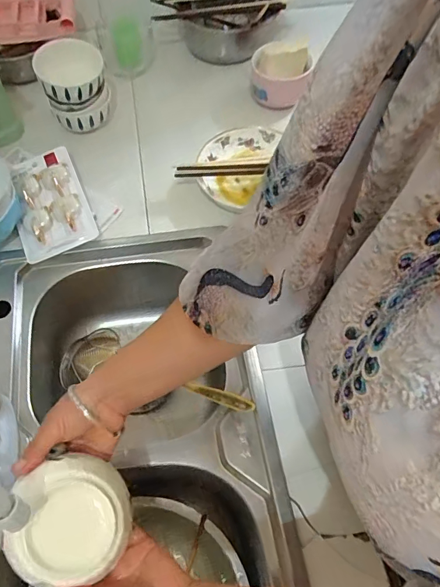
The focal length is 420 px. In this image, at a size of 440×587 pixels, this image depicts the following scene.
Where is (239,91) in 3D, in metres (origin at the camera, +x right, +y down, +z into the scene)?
(0.030, -0.384, 0.912)

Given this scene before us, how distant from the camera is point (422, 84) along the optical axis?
0.721ft

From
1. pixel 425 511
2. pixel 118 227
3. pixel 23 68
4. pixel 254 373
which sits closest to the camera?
pixel 425 511

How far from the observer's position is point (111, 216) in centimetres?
70.0

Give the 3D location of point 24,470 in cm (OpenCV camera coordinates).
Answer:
(-17.7, 16.1, 34.6)

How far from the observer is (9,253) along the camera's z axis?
0.653 metres

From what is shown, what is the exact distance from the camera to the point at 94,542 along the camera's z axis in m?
0.319

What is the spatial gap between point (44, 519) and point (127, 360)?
157 mm

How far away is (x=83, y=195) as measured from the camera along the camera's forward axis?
694 mm

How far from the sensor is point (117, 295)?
72.5 cm

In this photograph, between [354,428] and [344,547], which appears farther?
[344,547]

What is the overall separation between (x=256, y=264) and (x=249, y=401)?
235 mm

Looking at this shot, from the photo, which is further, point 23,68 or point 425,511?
point 23,68

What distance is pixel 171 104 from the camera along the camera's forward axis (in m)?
0.894

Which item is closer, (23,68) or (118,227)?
(118,227)

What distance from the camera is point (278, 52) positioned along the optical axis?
833mm

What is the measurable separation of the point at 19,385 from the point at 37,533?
28.6 cm

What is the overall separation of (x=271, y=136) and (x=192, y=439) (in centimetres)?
52.4

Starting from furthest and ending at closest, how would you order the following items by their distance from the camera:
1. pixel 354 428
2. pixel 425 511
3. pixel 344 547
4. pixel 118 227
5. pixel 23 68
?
pixel 23 68, pixel 118 227, pixel 344 547, pixel 354 428, pixel 425 511

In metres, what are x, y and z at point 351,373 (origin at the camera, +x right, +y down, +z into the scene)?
(0.080, 0.052, 0.268)

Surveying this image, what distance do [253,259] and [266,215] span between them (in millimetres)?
45

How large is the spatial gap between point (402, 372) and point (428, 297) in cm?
4.7

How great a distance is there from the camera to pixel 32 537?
12.05 inches
